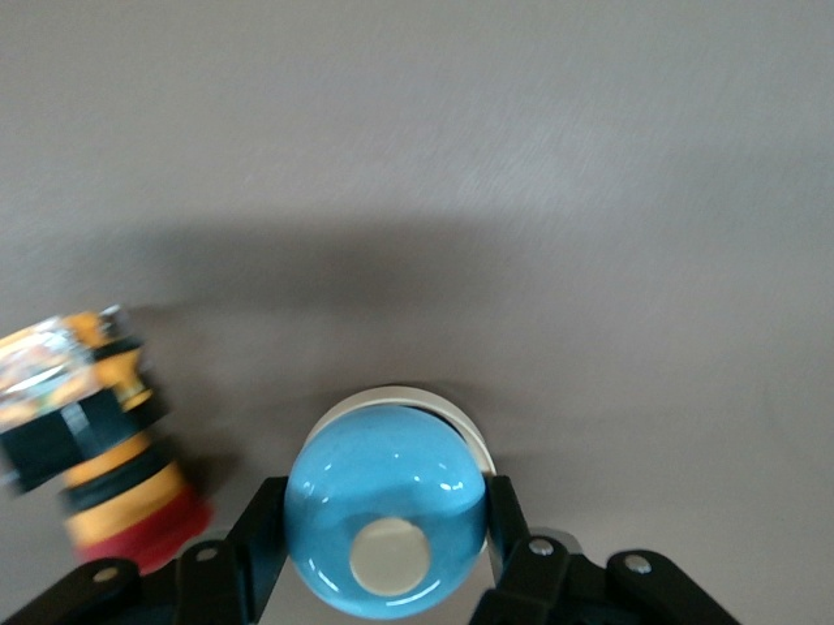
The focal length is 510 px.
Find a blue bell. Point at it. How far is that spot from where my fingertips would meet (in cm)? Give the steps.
Where the fingertips would meet: at (386, 498), depth ≈ 16.4 cm
Blue bell: at (385, 522), depth ≈ 12.0 cm
Ahead = object depth - fingertip depth = 12.0 - 16.4 = -4.4 cm
Right of the fingertips ≈ 0.2 cm
Down from the fingertips ≈ -1.0 cm
Straight-line distance = √(ahead² + right² + down²) = √((-4.4)² + 0.2² + (-1.0)²) = 4.5 cm
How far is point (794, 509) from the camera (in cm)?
17.0
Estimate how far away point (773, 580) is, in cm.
17.4
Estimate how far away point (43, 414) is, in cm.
13.9
